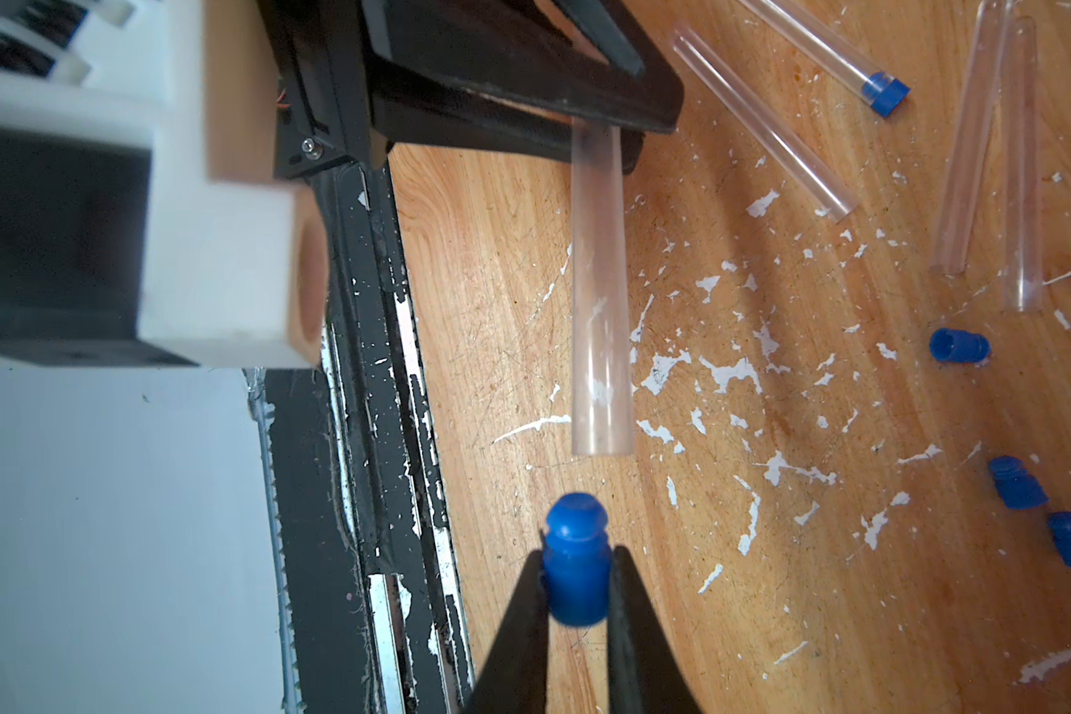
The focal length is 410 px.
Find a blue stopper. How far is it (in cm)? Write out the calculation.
Pixel: (577, 555)
Endpoints: (543, 559), (611, 559)
Apparent span = 611 - 543 = 68 px
Physical span: about 1.4 cm
Depth = focal length * physical span / apparent span = 410 * 1.4 / 68 = 8.4 cm
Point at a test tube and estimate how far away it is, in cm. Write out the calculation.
Pixel: (771, 131)
Endpoints: (676, 25), (846, 215)
Apparent span = sqrt((846 - 676)^2 + (215 - 25)^2) = 255 px
Physical span: about 15.3 cm
Depth = focal length * physical span / apparent span = 410 * 15.3 / 255 = 24.6 cm
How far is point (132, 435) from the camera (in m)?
0.305
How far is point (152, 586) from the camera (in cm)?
29.0
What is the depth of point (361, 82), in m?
0.103
